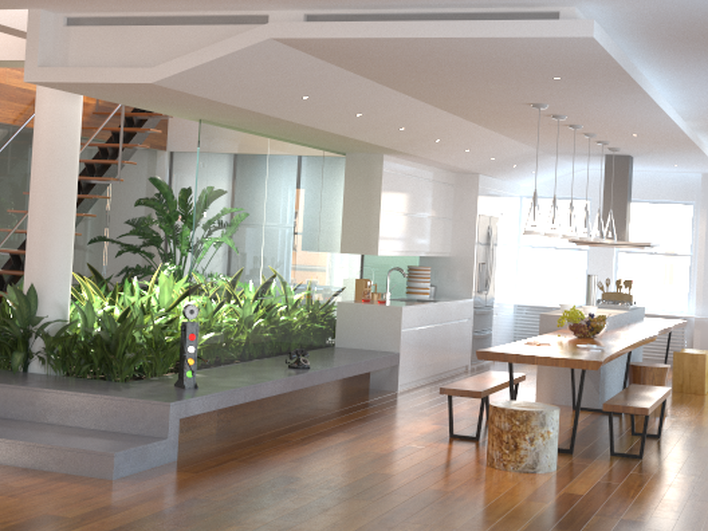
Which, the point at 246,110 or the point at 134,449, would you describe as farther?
the point at 246,110

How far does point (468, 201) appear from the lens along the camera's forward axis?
45.1 feet

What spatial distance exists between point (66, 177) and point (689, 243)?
9.52 metres

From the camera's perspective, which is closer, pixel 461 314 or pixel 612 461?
pixel 612 461

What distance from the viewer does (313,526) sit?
5992mm

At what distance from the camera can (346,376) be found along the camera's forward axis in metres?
10.1

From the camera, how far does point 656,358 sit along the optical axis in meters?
15.4

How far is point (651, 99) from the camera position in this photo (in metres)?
8.23

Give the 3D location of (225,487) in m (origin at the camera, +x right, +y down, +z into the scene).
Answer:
(-0.72, 1.25, 6.79)

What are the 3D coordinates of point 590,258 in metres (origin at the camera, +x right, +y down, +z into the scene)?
(3.17, -0.10, 15.83)

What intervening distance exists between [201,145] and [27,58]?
1986 mm

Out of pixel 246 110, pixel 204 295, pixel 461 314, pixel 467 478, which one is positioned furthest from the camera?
pixel 461 314

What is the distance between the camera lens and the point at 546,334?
10.2m

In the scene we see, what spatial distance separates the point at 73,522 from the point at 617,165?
8713 mm

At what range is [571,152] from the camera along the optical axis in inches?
515

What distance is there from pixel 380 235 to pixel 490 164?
2233 mm

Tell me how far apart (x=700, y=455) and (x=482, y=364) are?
5.78 m

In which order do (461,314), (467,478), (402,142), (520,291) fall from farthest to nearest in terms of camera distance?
(520,291), (461,314), (402,142), (467,478)

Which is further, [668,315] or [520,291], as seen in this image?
[520,291]

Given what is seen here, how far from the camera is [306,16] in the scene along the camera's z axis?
668 centimetres

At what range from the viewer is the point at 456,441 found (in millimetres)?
8726

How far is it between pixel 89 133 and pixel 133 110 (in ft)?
1.57

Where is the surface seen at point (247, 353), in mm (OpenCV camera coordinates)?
(-877, 721, 9888)
